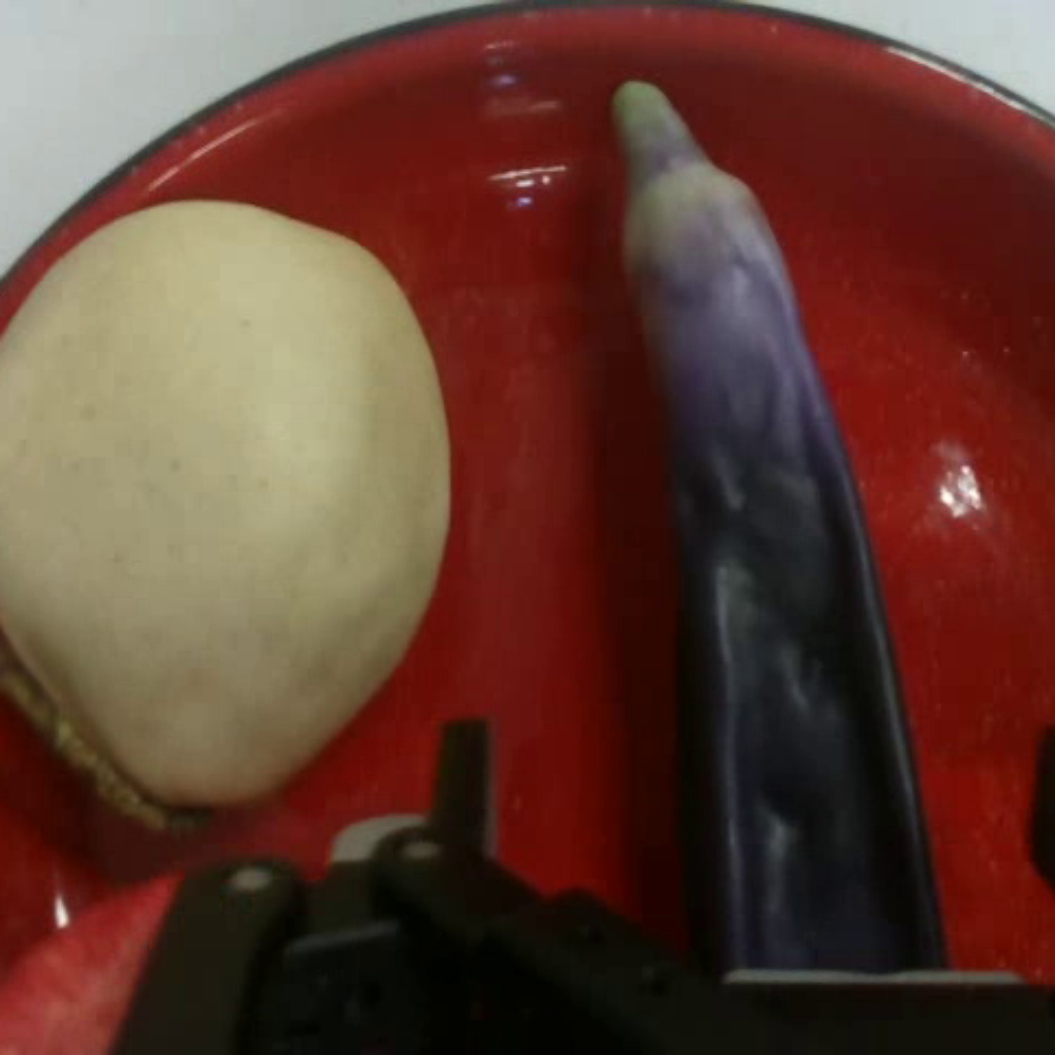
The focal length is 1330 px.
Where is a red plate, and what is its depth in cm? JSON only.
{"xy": [1023, 324], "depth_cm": 22.9}
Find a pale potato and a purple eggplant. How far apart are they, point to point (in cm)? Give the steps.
Pale potato: pixel (207, 438), depth ≈ 18.9 cm
Purple eggplant: pixel (807, 856), depth ≈ 20.3 cm
Difference in the image plane ≈ 10.8 cm
Depth difference = 20.3 - 18.9 = 1.4 cm
Total distance = sqrt(difference in the image plane^2 + depth difference^2) = sqrt(10.8^2 + 1.4^2) = 10.9 cm
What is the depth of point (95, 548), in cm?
18.9
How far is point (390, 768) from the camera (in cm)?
23.3
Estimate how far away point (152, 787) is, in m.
0.20
